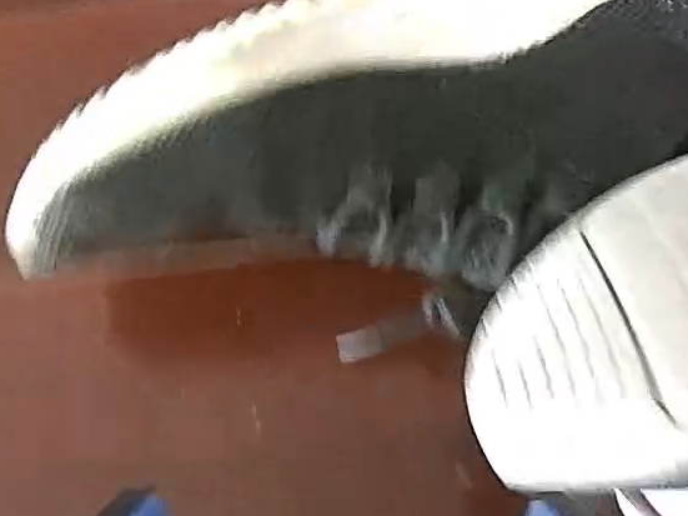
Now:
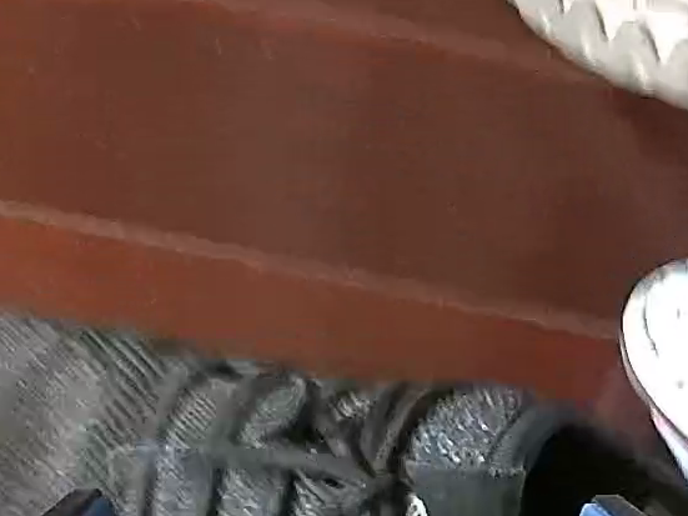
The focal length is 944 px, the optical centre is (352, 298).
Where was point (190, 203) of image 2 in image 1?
out of view
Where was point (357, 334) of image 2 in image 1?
out of view
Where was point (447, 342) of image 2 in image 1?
out of view
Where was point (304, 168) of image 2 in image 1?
out of view
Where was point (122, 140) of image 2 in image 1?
out of view
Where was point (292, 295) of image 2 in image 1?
out of view
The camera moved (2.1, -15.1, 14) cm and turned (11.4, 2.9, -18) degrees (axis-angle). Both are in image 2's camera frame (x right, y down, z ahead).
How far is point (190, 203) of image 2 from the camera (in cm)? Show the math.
Match in image 1: out of view, so can't triangulate
Depth ≈ 33.3 cm
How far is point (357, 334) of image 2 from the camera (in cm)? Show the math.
Match in image 1: out of view, so can't triangulate
Depth ≈ 31.4 cm
